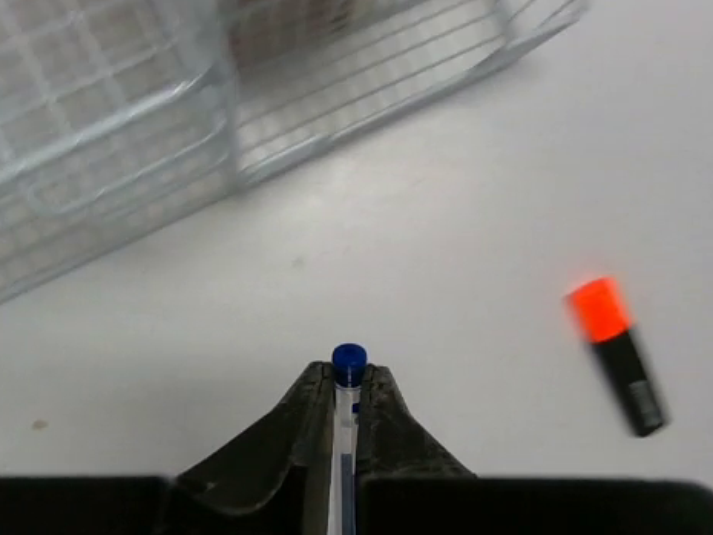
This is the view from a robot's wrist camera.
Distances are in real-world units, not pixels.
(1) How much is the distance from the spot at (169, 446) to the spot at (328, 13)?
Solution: 24.4 cm
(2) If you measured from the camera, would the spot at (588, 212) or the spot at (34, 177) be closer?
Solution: The spot at (34, 177)
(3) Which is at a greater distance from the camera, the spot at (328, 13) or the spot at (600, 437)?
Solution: The spot at (600, 437)
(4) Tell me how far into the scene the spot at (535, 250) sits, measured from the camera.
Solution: 36.3 cm
